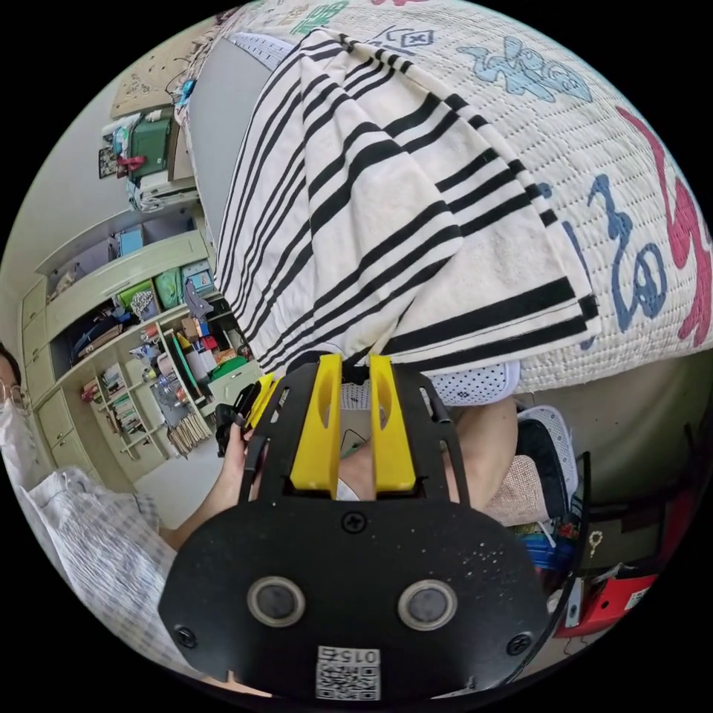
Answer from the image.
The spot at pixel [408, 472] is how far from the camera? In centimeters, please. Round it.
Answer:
Looks like 6 centimeters.
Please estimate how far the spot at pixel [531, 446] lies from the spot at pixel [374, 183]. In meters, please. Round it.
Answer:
Looks like 0.63 meters.
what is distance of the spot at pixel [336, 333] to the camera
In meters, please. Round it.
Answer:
Depth: 0.23 meters.
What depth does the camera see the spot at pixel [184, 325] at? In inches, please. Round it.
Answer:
Somewhere near 68 inches.
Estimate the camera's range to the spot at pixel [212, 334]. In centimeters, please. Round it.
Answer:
About 207 centimeters.
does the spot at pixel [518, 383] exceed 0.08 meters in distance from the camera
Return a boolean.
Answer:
true
